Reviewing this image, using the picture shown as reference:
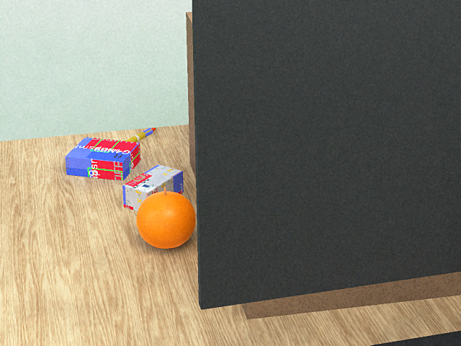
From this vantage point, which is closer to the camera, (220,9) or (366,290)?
(220,9)

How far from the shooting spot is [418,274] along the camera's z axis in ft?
2.429

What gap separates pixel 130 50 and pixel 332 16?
1063mm

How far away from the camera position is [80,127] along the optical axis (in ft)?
5.550

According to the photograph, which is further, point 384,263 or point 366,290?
point 366,290

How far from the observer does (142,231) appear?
3.419 ft

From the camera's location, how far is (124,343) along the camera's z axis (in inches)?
35.21

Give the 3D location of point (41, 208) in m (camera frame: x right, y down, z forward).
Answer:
(-0.244, 0.046, 1.159)

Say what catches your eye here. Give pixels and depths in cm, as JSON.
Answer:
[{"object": "box", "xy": [151, 185], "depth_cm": 114.6}]

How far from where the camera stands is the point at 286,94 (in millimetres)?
642

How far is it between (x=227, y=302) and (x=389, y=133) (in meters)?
0.181

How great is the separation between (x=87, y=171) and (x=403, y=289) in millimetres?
493

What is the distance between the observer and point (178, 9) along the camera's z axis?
164.0cm

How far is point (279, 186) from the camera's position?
0.672 m

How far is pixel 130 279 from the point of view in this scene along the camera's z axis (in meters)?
1.003

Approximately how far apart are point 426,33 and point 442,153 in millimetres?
100

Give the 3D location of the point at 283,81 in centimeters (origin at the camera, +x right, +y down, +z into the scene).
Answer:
(3.8, -6.5, 63.7)

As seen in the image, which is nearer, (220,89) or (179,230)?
(220,89)
